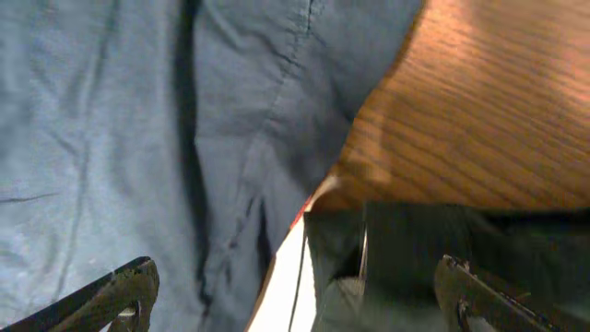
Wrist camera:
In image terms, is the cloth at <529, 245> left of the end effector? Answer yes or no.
no

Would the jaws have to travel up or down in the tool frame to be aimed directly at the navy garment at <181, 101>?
up

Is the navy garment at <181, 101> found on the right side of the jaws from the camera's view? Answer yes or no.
no

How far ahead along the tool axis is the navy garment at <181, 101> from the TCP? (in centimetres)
about 9.6 centimetres

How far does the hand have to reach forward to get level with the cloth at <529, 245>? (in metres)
about 0.060 metres

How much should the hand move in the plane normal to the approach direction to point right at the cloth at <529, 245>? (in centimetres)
13.2 centimetres right, 4.1 centimetres down

